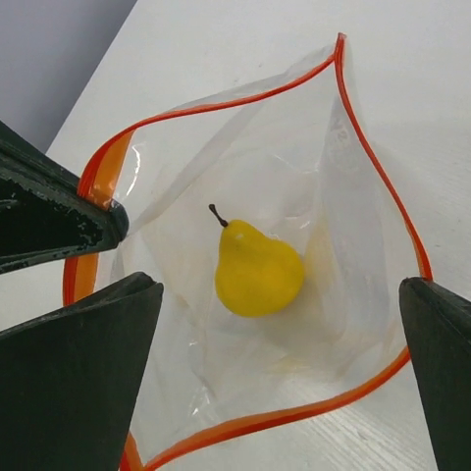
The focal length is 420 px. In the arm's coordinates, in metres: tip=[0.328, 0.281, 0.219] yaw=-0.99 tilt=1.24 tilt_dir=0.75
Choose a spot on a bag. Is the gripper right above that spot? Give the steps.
Bag: pixel (258, 151)
Going straight down, the gripper lands at: (400, 337)
Offset right in the picture ≈ -0.129 m
Offset up in the picture ≈ 0.193 m
Picture right, in the arm's axes = (cos(yaw), sin(yaw)) = (cos(-0.99), sin(-0.99)) = (0.549, -0.836)
Picture up, in the arm's axes = (-sin(yaw), cos(yaw)) = (0.836, 0.549)
Move = offset right × picture right + offset up × picture up = -0.129 × (0.549, -0.836) + 0.193 × (0.836, 0.549) = (0.091, 0.214) m
New position = tip + move = (0.328, 0.281) + (0.091, 0.214) = (0.419, 0.495) m
Length of the move = √(0.091² + 0.214²) = 0.233 m
Lined up (within 0.02 m)? 0.233 ≥ 0.02, so no
